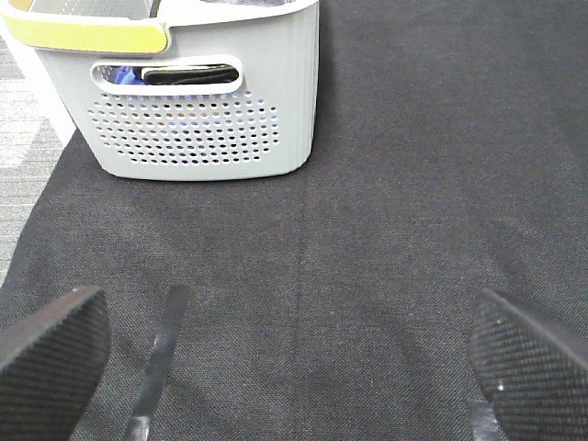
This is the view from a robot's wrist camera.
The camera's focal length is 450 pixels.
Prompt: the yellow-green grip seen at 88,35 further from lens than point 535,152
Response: no

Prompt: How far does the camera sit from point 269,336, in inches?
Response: 14.2 inches

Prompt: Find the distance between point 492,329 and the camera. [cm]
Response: 10.6 centimeters

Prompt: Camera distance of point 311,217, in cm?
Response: 43.4 centimeters

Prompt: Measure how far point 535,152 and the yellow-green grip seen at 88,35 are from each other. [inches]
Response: 16.9 inches

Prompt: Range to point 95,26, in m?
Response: 0.327 meters

